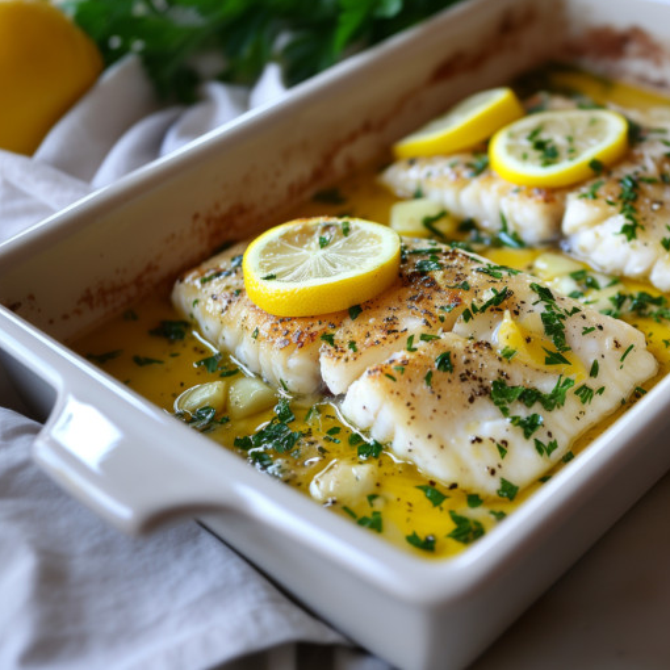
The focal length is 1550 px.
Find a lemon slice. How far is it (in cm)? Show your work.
Position in the image: (319, 266)
Endpoints: (245, 279), (400, 251)
Apparent size = sqrt((400 - 245)^2 + (279 - 251)^2) = 158 px
Actual size ≈ 5.1 cm
Distance = focal length * actual size / apparent size = 1550 * 5.1 / 158 = 50.0 cm
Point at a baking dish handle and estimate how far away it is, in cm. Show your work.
Position in the image: (124, 470)
Endpoints: (42, 431), (239, 507)
Apparent size = sqrt((239 - 42)^2 + (507 - 431)^2) = 211 px
Actual size ≈ 5.5 cm
Distance = focal length * actual size / apparent size = 1550 * 5.5 / 211 = 40.4 cm
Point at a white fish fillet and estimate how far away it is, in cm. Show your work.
Position in the image: (440, 361)
Endpoints: (176, 302), (629, 393)
Apparent size = sqrt((629 - 176)^2 + (393 - 302)^2) = 462 px
Actual size ≈ 14.5 cm
Distance = focal length * actual size / apparent size = 1550 * 14.5 / 462 = 48.6 cm
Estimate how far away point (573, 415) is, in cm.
47.3
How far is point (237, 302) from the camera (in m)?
0.512
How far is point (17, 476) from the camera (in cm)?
44.4
